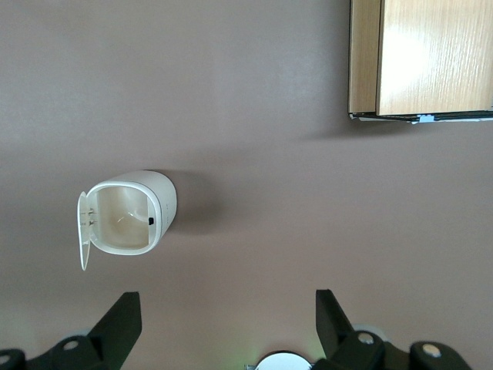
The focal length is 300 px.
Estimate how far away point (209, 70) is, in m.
0.563
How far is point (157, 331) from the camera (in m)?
0.708
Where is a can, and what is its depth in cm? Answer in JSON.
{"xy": [153, 203], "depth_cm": 48.7}
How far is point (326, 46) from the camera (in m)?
0.546
